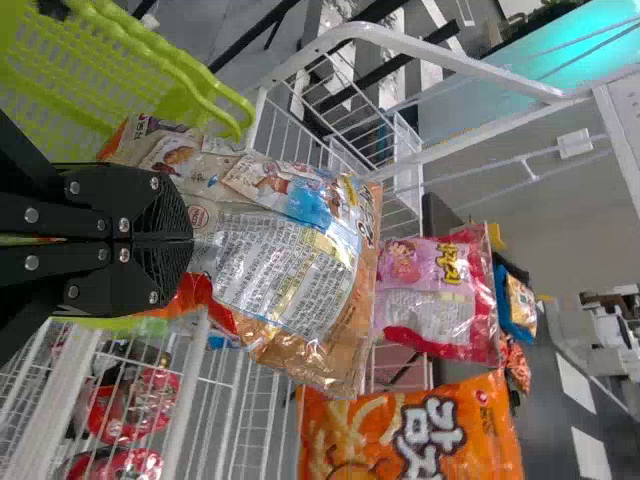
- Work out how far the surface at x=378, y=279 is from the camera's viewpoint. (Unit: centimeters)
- 46.4cm, roughly.
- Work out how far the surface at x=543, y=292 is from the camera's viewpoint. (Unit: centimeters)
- That's 212.5cm.
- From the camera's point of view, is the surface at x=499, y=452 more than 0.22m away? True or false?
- True.
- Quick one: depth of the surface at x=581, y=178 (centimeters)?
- It's 156.5cm away.
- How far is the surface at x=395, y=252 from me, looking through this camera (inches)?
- 18.8in.
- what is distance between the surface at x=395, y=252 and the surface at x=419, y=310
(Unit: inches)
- About 3.0in, straight-line.
